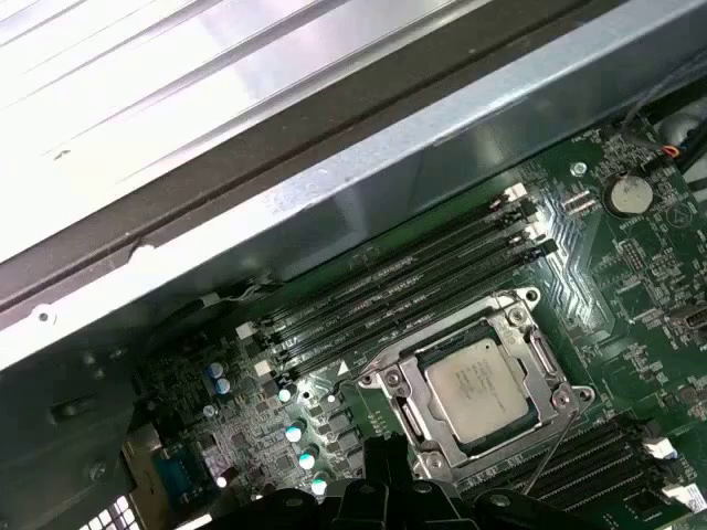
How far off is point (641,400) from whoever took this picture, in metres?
0.215 metres
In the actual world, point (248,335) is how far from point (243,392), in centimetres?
3.8 centimetres
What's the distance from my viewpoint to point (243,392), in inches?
9.1 inches
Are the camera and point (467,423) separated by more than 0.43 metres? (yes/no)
No
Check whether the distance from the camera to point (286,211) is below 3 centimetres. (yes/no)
No
